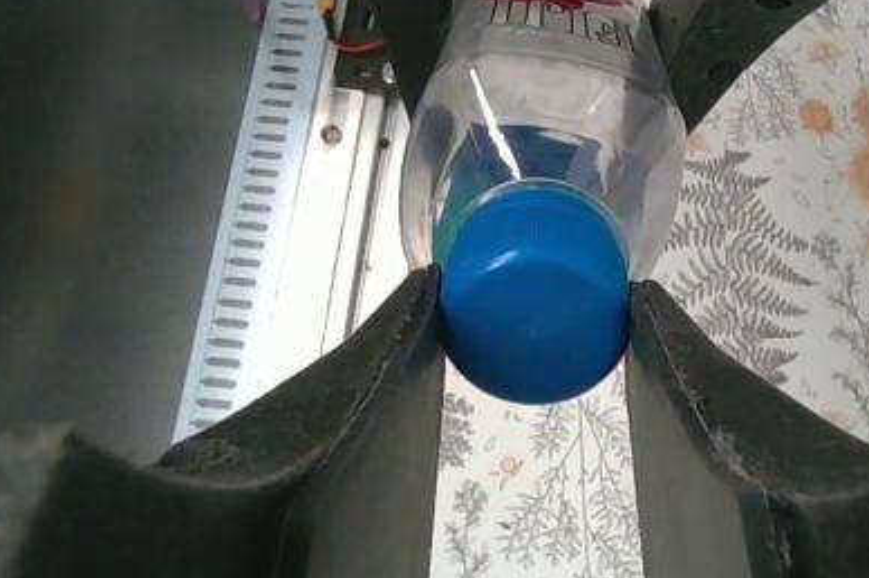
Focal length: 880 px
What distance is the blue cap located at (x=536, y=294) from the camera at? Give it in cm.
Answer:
13.1
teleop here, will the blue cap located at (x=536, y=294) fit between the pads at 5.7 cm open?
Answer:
yes
